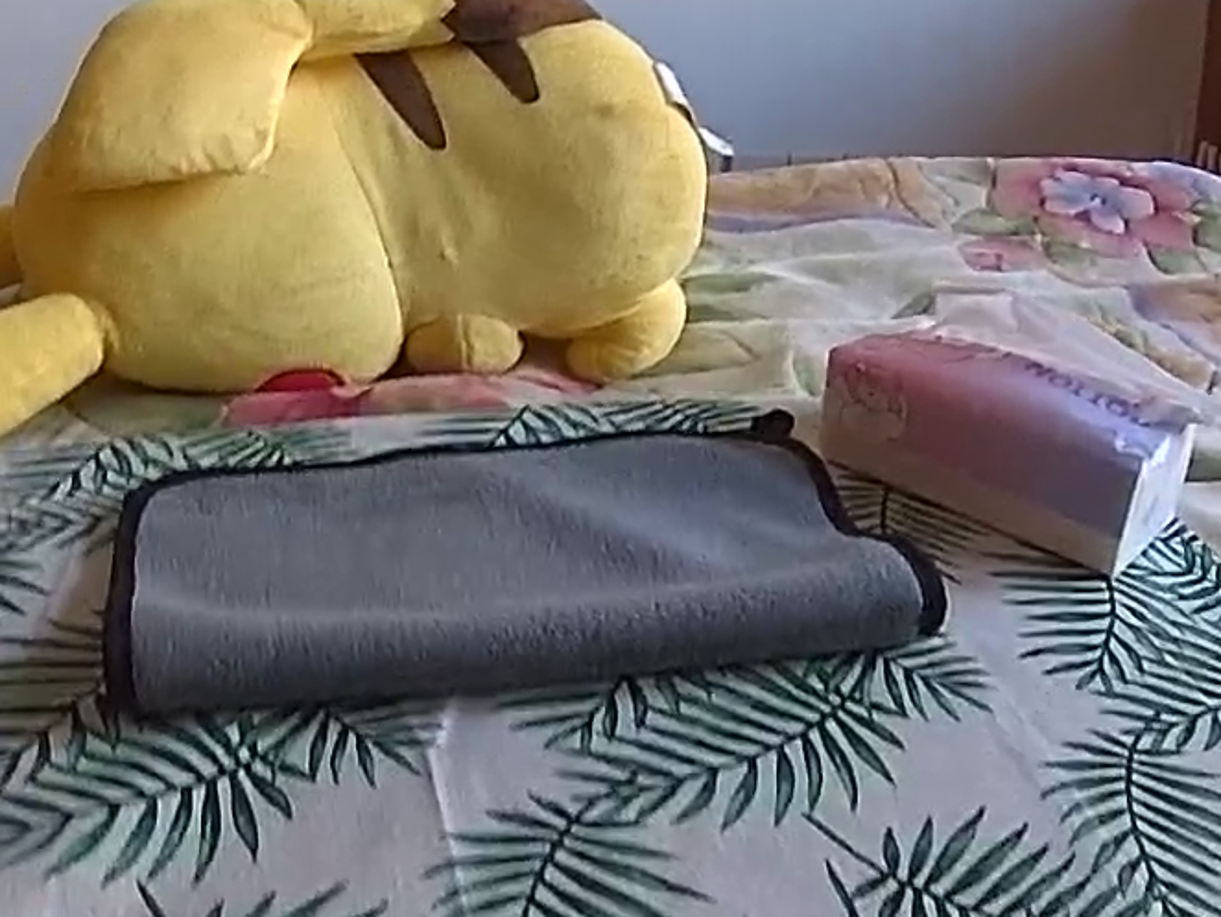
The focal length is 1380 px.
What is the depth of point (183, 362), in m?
0.674
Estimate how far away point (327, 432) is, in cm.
61.8
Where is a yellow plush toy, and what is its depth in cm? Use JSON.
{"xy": [272, 181], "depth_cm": 65.4}
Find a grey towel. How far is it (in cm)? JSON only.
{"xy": [609, 556], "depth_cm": 50.1}
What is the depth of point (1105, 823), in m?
0.390
